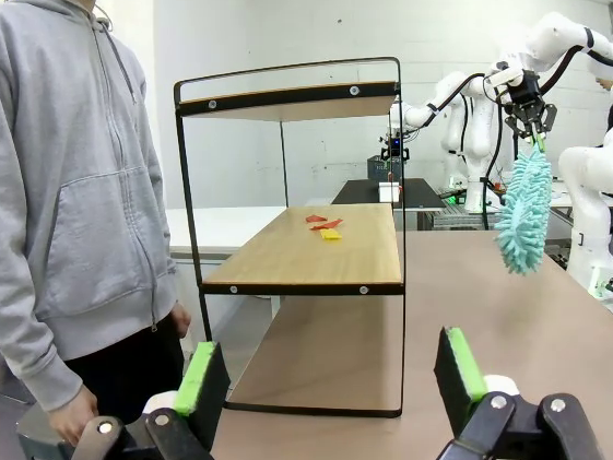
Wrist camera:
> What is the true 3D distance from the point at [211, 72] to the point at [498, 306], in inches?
101.5 inches.
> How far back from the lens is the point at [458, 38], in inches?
130.3 inches.
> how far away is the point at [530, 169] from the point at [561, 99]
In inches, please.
141.4 inches.
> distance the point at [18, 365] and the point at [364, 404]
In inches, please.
16.1 inches.
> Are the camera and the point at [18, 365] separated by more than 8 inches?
Yes.
